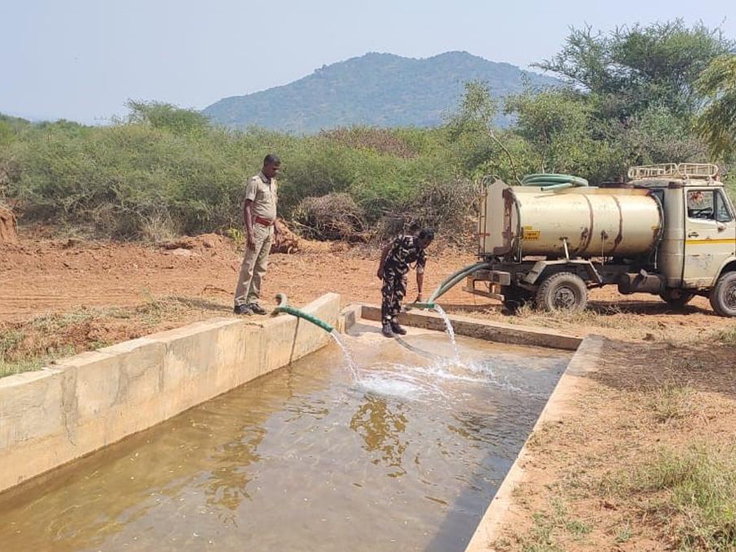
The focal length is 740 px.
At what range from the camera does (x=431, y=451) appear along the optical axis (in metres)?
6.00

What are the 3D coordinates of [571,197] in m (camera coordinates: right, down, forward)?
(3.07, -1.19, 11.26)

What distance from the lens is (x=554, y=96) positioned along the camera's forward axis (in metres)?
22.2

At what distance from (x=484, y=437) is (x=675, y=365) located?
8.22 feet

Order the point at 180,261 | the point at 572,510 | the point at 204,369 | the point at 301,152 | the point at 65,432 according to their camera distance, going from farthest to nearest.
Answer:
the point at 301,152 → the point at 180,261 → the point at 204,369 → the point at 65,432 → the point at 572,510

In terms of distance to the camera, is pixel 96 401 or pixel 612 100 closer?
pixel 96 401

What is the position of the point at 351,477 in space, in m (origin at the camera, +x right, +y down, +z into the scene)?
(-0.12, 1.48, 5.41)

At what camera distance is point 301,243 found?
17.3 metres

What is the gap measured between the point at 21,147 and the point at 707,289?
757 inches

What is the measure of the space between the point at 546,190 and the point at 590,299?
335 centimetres

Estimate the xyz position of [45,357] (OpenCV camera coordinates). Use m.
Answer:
(-2.67, 0.68, 6.01)

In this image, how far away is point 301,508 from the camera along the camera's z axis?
15.9 ft

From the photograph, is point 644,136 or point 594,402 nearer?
point 594,402

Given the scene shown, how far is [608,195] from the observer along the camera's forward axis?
11457mm

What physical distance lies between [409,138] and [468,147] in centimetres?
684

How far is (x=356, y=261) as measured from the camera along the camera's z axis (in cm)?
1655

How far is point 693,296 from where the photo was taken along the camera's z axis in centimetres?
1300

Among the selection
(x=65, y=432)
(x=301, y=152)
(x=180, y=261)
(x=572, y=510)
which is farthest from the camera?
(x=301, y=152)

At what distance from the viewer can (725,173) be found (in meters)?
19.6

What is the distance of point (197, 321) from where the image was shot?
759 centimetres

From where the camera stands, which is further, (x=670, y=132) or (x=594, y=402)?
(x=670, y=132)

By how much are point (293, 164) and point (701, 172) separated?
33.4ft

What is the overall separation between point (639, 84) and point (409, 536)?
22.5 metres
